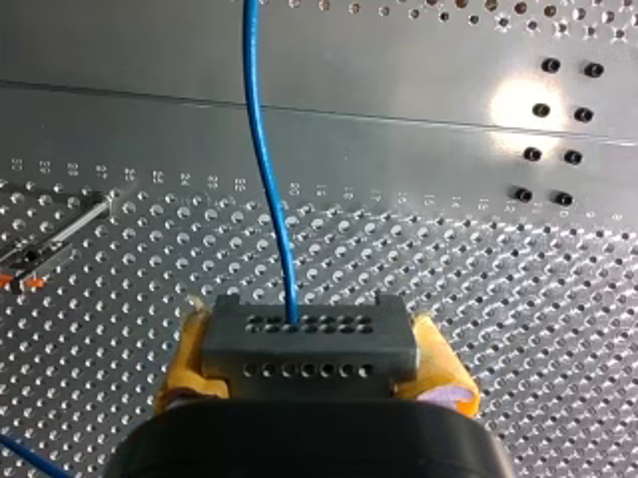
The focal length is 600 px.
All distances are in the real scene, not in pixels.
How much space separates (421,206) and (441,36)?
0.12 metres

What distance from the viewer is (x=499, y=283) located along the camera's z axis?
467 millimetres

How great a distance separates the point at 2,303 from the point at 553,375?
43.8 cm

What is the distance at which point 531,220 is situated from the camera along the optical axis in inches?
17.83

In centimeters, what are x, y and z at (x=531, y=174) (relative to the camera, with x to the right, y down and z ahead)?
(15.4, -4.7, 44.3)

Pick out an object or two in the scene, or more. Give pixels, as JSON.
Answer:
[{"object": "blue cable", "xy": [262, 150]}, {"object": "grey connector", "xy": [310, 333]}]

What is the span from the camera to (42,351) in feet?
1.54

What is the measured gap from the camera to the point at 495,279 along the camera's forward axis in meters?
0.47

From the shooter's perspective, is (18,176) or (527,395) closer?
(18,176)

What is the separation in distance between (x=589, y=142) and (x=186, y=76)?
0.943 feet

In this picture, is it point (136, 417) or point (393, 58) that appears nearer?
point (393, 58)

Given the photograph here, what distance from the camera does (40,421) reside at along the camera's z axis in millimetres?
487

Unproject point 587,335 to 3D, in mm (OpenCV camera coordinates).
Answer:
(212, 77, 482)

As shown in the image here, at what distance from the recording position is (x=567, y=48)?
16.49 inches

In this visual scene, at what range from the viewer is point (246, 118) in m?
0.42

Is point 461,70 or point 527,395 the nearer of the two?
point 461,70

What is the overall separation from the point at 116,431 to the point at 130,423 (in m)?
0.02

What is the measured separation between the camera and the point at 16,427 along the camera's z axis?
487mm
